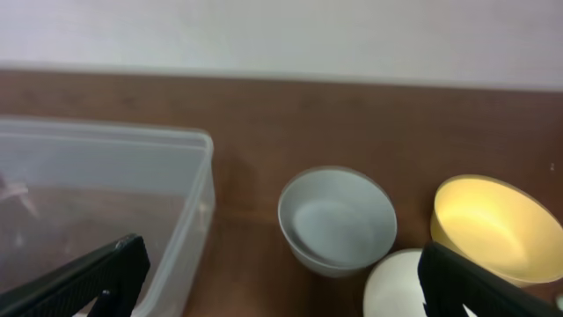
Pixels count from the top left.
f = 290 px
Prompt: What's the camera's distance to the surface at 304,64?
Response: 0.548m

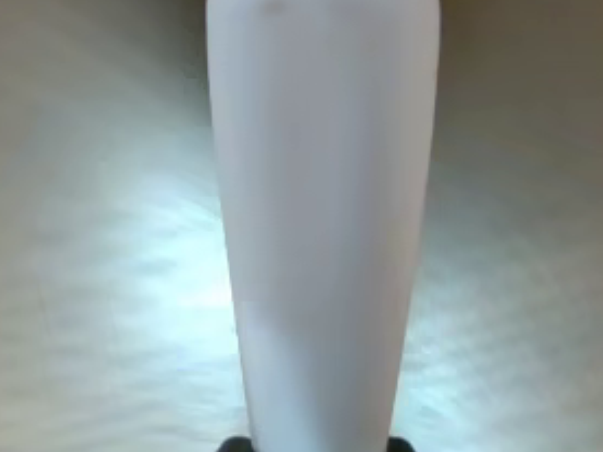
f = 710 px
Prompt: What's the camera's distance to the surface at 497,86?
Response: 0.100m

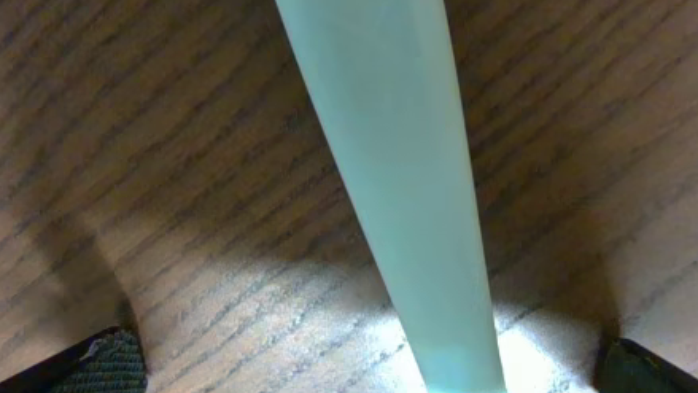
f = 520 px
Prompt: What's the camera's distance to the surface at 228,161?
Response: 0.084m

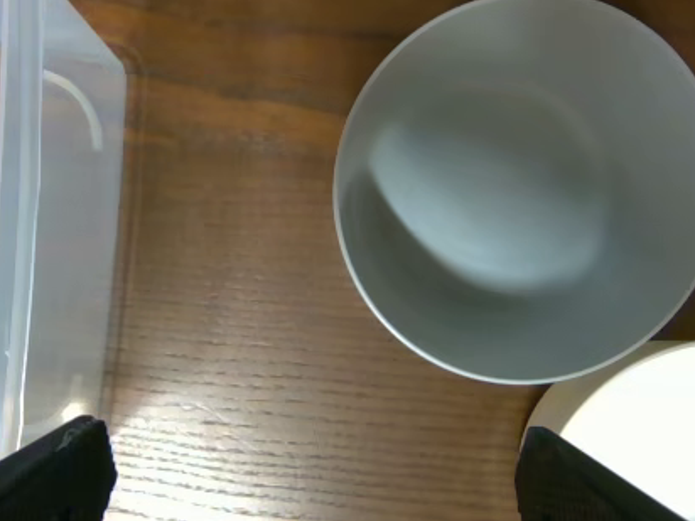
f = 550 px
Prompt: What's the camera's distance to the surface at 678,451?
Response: 0.231m

